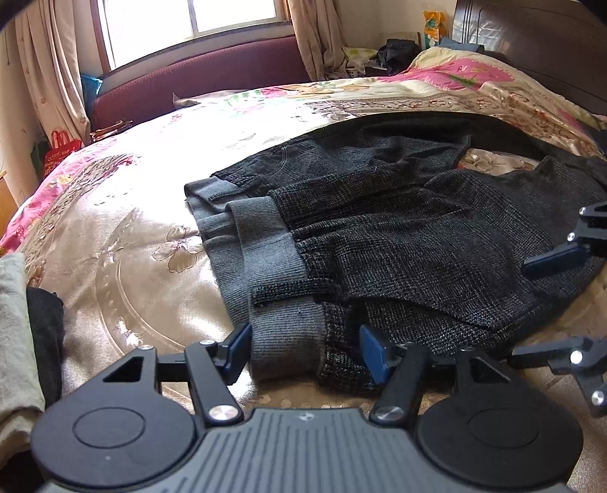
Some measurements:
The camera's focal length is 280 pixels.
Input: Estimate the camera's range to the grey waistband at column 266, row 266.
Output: 18.8cm.
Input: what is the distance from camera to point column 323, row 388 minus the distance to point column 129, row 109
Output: -134.5cm.
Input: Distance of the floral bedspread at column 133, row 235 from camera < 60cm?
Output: Yes.
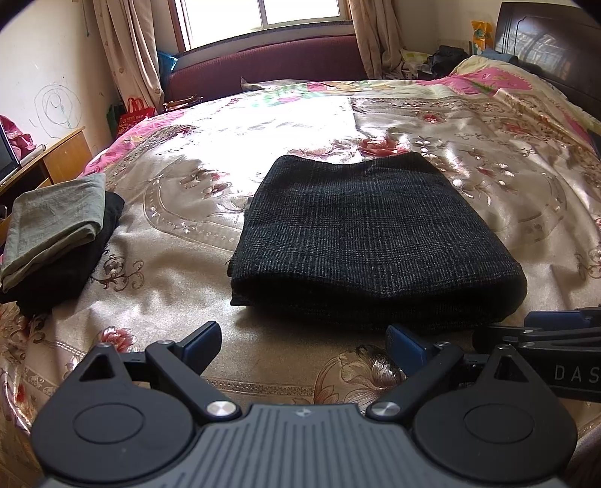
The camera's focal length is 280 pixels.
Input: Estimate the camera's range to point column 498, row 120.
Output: 57.9cm.
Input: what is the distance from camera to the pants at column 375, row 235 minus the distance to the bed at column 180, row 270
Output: -5.9cm.
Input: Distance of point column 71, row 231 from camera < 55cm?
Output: Yes.
